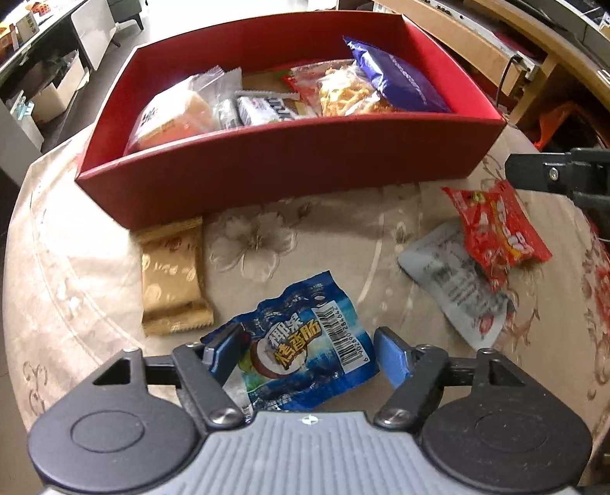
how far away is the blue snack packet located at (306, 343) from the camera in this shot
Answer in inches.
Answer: 5.2 inches.
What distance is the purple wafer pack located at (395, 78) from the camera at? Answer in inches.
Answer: 6.6 inches.
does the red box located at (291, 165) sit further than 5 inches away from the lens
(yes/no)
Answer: Yes.
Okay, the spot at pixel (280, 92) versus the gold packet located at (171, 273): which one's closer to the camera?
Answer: The gold packet located at (171, 273).
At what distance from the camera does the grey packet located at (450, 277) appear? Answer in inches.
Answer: 6.4 inches.
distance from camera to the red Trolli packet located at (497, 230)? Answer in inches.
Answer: 6.4 inches.
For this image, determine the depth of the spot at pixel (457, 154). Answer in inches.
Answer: 6.8 inches.
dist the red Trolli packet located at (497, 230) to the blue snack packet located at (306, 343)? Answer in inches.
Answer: 5.6 inches.
